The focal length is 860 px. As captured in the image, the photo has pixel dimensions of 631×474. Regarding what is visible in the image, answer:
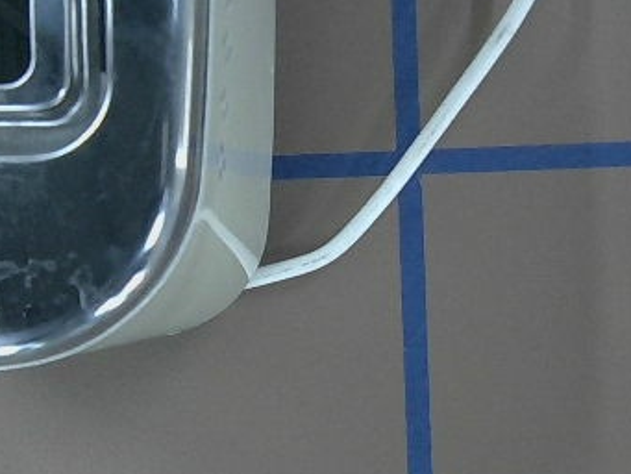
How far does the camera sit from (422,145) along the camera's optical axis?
13.40 inches

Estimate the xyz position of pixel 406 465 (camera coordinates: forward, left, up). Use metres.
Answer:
(0.347, -0.037, -0.094)

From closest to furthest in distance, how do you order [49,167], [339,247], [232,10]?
1. [49,167]
2. [232,10]
3. [339,247]

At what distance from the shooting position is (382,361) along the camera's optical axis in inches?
13.80

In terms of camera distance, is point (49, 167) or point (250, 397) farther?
point (250, 397)

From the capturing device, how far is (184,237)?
0.179 meters

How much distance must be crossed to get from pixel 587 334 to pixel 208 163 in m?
0.218

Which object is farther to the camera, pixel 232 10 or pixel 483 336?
pixel 483 336

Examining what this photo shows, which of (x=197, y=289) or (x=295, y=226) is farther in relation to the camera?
(x=295, y=226)

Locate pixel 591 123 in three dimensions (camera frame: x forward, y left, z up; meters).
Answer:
(0.352, -0.112, 0.046)

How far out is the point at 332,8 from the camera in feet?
1.183

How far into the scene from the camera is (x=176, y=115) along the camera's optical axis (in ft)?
0.573

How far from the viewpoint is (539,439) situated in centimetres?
34.6

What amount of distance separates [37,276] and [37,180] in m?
0.019

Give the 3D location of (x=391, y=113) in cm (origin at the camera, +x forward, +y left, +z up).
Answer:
(35.7, -3.1, 5.0)

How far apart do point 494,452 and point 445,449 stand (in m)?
0.021

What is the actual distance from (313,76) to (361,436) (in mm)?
149

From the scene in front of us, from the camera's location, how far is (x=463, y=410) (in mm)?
348

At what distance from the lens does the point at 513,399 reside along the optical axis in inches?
13.66

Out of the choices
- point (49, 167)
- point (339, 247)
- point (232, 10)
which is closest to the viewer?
point (49, 167)

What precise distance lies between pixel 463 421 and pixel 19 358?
0.218m

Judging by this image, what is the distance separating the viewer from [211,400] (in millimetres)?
353

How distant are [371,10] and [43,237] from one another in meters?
0.223
